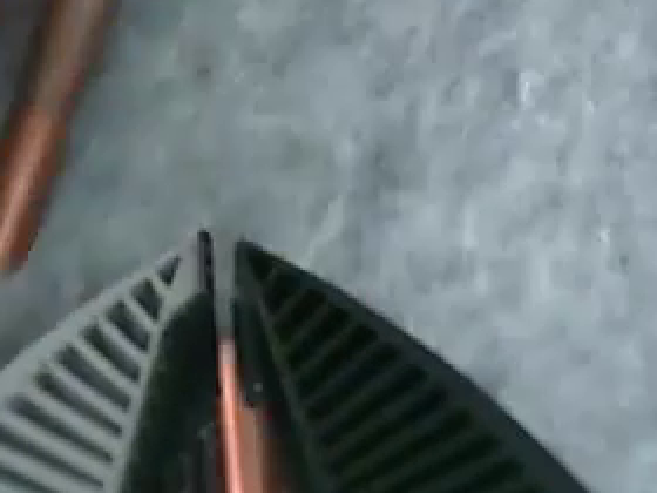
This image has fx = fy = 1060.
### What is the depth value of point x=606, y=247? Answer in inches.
about 6.3 in

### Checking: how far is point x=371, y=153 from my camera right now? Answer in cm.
about 15.8 cm

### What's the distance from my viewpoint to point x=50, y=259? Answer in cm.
about 16.7 cm

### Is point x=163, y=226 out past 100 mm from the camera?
yes

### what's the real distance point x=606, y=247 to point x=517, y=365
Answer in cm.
about 2.3 cm

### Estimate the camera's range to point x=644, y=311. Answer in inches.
about 6.4 in

